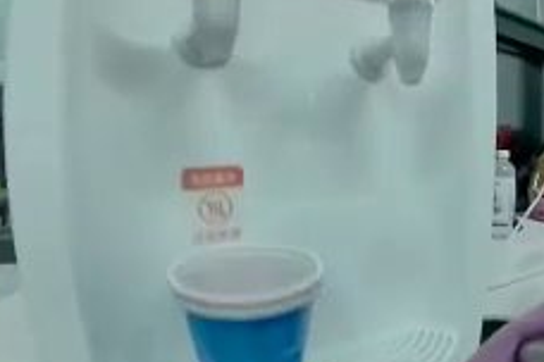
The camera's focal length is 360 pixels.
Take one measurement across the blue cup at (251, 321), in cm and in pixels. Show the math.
True size: about 5.3 cm
Edges: (187, 321), (308, 321)
Apparent size = 308 - 187 = 121 px
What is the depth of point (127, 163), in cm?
17.3
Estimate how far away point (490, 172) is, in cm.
25.1
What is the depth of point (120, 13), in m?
0.159
